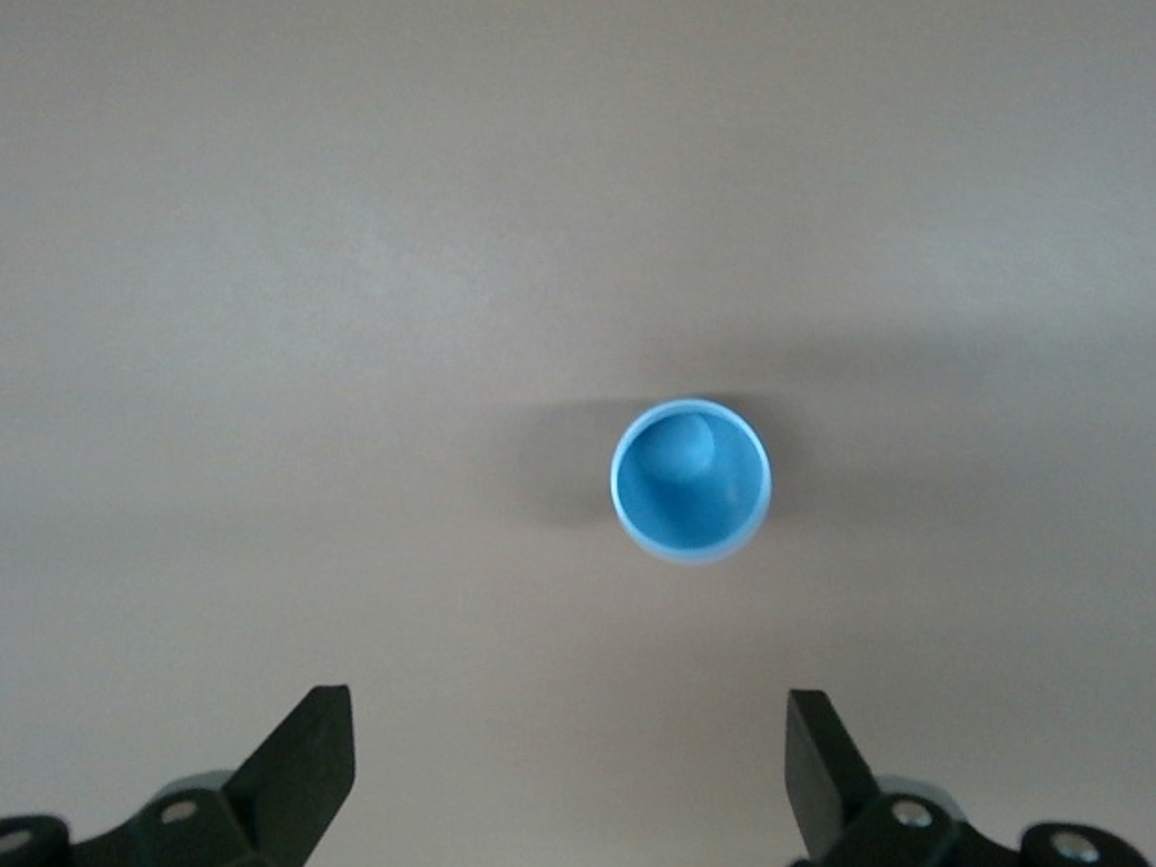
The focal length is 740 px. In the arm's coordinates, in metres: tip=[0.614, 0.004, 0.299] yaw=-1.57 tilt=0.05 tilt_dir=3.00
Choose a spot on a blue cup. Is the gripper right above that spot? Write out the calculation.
Blue cup: at (694, 477)
Going straight down, the gripper lands at: (602, 488)
Gap right in the image ≈ 0.056 m
Gap up in the image ≈ 0.007 m
Image right, in the arm's axes = (cos(yaw), sin(yaw)) = (cos(-1.57), sin(-1.57)) = (0.001, -1.000)
Image up, in the arm's axes = (-sin(yaw), cos(yaw)) = (1.000, 0.001)
Move = gap right × image right + gap up × image up = 0.056 × (0.001, -1.000) + 0.007 × (1.000, 0.001) = (0.007, -0.056) m
Target = tip + move = (0.614, 0.004) + (0.007, -0.056) = (0.621, -0.052) m
Distance to move = √(0.007² + (-0.056)²) = 0.056 m
Lined up (within 0.02 m)? 0.056 ≥ 0.02, so no
